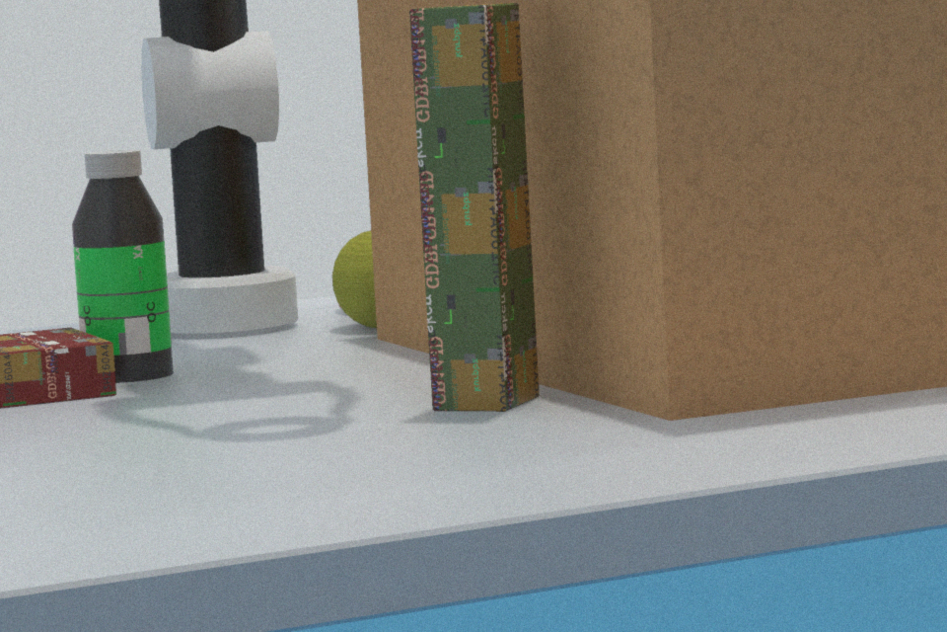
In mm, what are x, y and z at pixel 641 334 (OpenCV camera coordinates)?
(77, 8, 1235)

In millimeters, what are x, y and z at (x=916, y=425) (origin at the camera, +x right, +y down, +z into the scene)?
(192, 47, 1168)

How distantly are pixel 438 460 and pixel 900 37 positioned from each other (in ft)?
0.984

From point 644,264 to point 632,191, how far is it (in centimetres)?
3.4

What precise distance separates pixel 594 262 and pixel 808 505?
244 millimetres

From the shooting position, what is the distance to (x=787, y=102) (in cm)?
122.5

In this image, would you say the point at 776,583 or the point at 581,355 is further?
the point at 776,583

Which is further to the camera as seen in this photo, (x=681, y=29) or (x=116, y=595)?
(x=681, y=29)

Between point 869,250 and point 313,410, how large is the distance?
0.278 metres

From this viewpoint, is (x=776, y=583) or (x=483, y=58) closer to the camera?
(x=483, y=58)

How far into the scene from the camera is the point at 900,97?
124.7 cm

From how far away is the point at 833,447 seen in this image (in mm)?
1124

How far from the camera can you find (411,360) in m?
1.465

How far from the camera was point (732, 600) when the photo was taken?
375.1 centimetres

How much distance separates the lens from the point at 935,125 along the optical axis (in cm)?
125.5

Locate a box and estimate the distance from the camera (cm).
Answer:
(474, 206), 126.1 cm

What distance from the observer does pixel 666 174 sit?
1205mm

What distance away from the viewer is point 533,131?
4.357 feet
